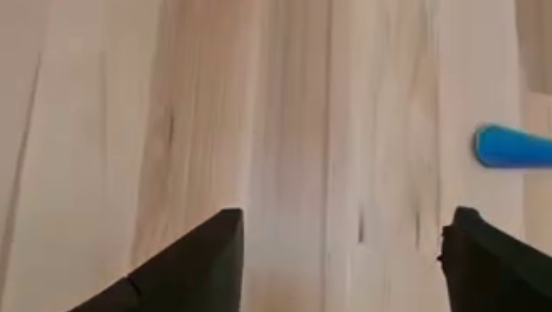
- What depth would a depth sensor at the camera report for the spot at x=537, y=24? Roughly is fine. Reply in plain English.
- 274 millimeters.
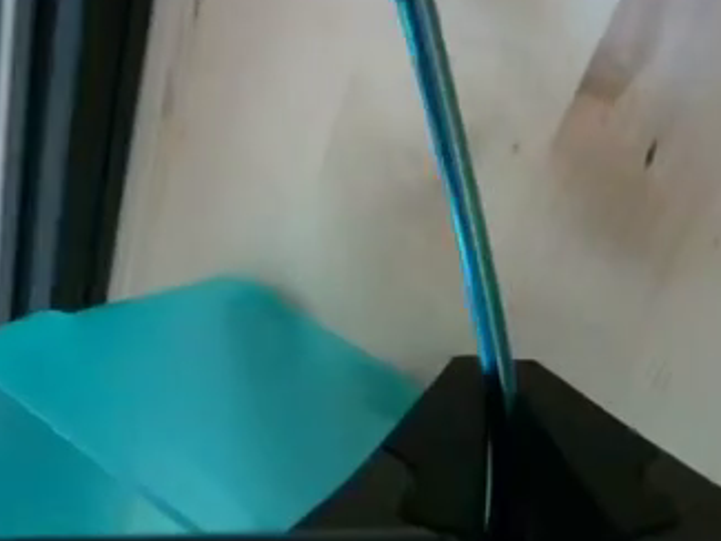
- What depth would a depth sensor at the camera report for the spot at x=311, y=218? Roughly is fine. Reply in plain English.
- 160 millimeters.
